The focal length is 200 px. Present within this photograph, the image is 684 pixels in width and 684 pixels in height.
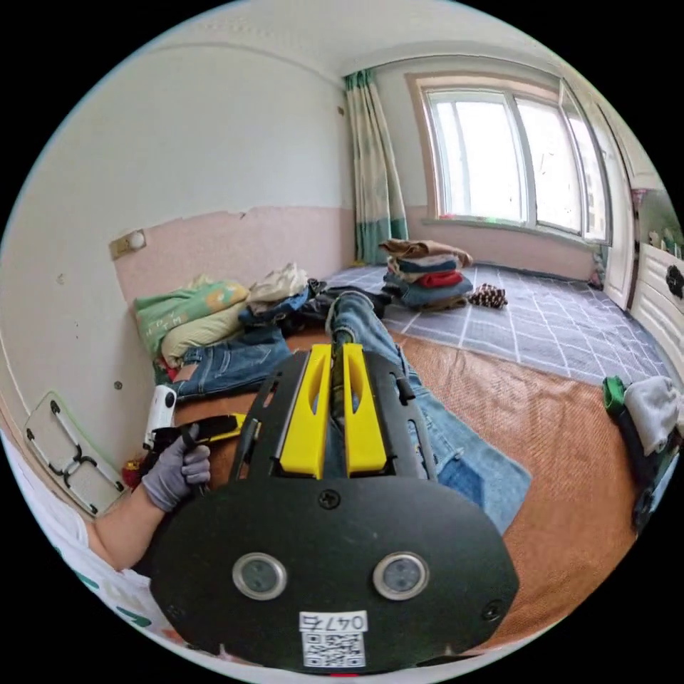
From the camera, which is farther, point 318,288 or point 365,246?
point 365,246

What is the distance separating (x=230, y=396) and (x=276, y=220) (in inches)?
72.49

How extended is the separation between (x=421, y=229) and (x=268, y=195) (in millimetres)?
2068

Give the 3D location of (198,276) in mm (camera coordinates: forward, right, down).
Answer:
(1291, -1166, -586)

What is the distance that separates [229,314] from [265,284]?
287mm

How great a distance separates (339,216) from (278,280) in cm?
194.5

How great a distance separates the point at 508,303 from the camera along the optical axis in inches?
47.38

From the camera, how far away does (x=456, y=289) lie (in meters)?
1.104

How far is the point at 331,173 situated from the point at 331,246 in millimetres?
1052

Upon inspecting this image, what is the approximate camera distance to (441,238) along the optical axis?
237.8 cm

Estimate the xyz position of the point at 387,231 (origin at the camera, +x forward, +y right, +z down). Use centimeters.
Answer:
(240.8, 56.8, -160.6)

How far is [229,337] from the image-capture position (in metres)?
1.090

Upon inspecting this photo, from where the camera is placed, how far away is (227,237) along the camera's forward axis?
1.407 metres

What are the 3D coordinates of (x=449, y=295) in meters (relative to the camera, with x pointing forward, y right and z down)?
(1.112, 0.642, -0.339)

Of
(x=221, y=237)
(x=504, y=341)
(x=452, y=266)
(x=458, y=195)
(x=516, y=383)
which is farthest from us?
(x=458, y=195)

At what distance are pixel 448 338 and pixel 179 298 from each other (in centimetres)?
165.3

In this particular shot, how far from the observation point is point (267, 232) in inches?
66.83

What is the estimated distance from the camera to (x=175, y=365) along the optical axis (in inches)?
35.07

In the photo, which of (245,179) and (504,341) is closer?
(504,341)

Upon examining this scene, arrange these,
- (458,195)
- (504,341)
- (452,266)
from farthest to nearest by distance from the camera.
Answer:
(458,195)
(452,266)
(504,341)

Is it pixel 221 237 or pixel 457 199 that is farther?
pixel 457 199

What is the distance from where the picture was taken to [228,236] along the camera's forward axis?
1409 millimetres

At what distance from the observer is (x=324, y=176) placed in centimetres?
201.4
